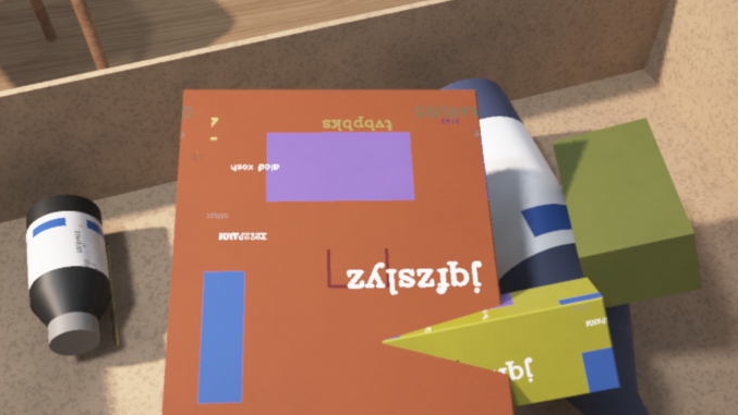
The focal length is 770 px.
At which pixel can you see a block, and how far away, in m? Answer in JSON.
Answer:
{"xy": [627, 215], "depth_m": 0.412}

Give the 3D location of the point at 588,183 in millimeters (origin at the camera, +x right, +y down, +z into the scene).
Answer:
(125, -14, 442)

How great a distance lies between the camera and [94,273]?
1.618 feet

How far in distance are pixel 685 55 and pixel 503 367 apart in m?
0.357

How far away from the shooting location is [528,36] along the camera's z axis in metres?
0.589

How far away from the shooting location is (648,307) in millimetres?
521

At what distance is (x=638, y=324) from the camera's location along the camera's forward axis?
51.4 cm

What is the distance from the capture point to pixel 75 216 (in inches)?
20.25

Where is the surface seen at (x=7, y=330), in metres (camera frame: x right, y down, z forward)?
(-0.243, 0.083, 0.516)

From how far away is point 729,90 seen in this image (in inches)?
22.19

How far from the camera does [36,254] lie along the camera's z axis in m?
0.496

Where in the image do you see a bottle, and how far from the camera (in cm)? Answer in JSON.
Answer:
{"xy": [68, 271], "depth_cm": 48.4}

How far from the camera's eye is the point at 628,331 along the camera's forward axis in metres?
0.446

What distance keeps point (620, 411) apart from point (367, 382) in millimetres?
153
